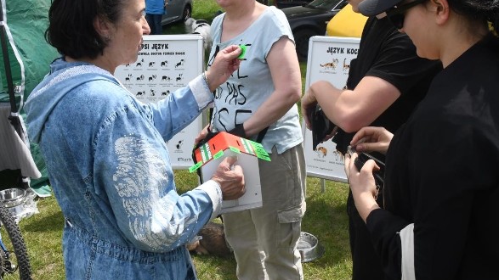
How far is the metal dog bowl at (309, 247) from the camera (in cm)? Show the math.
Edges: (308, 232), (308, 262)
Actual span ≈ 22.9 cm
Apparent span = 262 − 232 = 30 px
Focal length ≈ 510 px
Distance from the camera = focal length × actual span ÷ apparent span = 510 × 22.9 ÷ 30 = 389.3 cm
